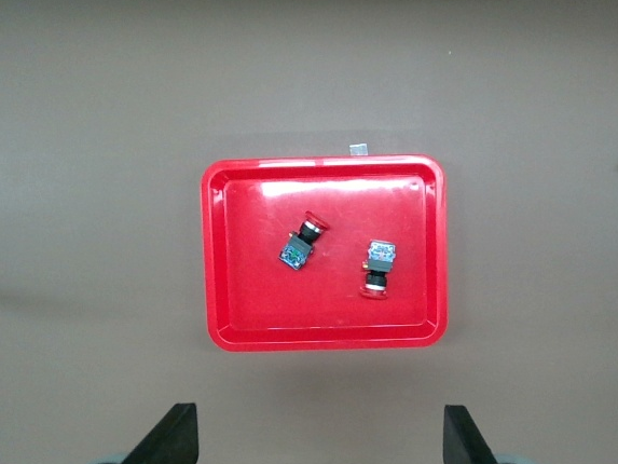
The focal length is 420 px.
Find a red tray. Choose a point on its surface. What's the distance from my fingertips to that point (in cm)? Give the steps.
Where the fingertips would meet: at (322, 414), depth ≈ 16.4 cm
Red tray: at (264, 305), depth ≈ 60.5 cm
Ahead = object depth − fingertip depth = 60.5 − 16.4 = 44.1 cm
Right of the fingertips ≈ -11.1 cm
Down from the fingertips ≈ 1.0 cm
Distance = √(ahead² + right² + down²) = √(44.1² + (-11.1)² + 1.0²) = 45.5 cm
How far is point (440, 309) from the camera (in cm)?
58.0
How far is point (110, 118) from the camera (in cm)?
58.6
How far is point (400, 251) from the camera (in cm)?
60.0
